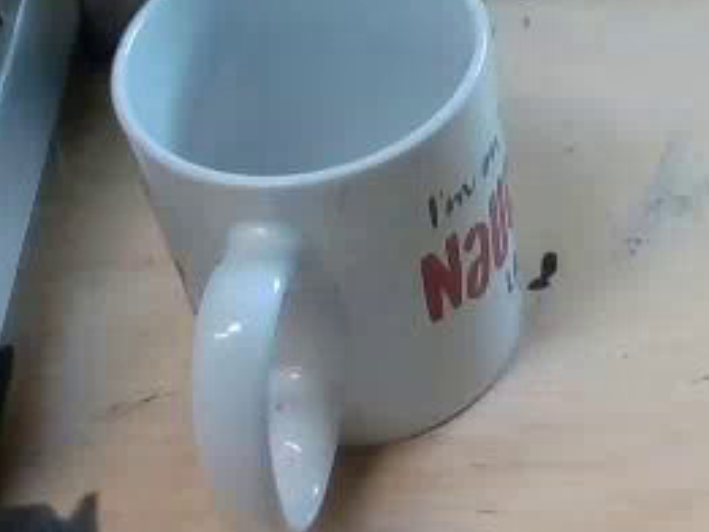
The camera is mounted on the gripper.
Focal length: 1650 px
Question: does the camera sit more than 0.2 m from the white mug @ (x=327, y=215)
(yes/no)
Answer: Yes

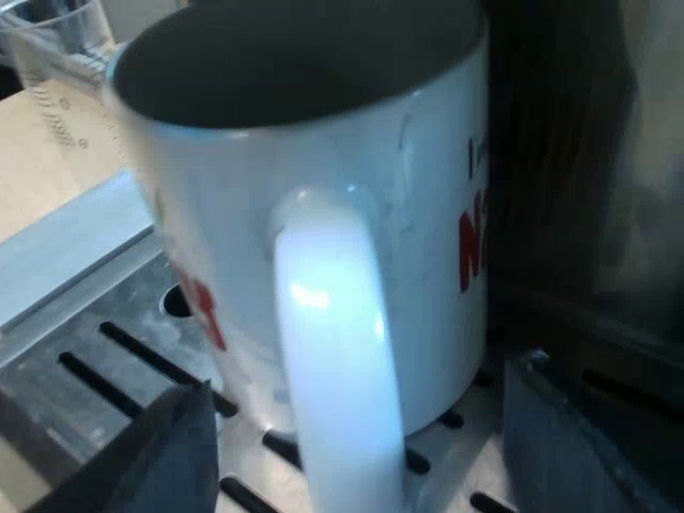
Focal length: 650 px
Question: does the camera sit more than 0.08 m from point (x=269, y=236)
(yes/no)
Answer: Yes

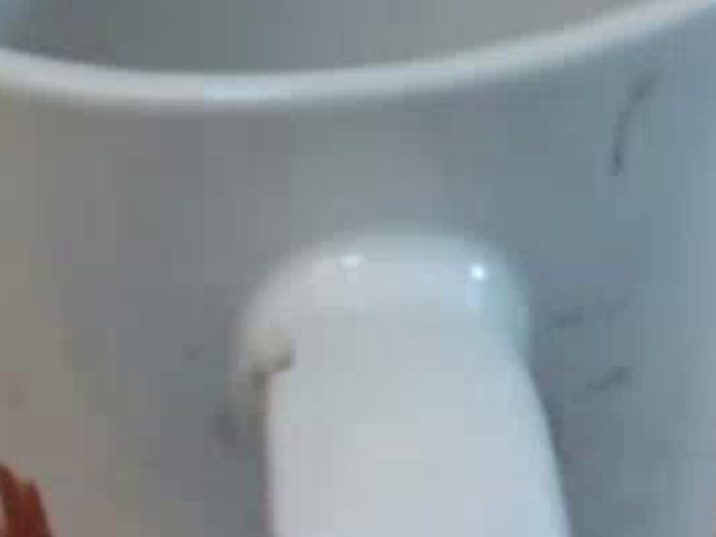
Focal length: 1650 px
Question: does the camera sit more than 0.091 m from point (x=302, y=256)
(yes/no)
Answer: Yes

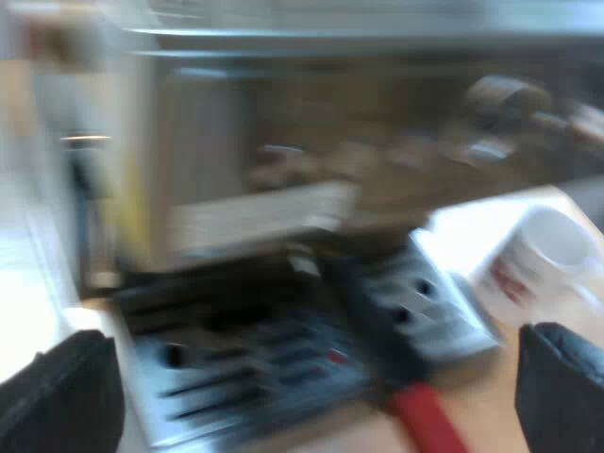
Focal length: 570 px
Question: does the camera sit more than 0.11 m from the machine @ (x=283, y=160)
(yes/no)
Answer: Yes

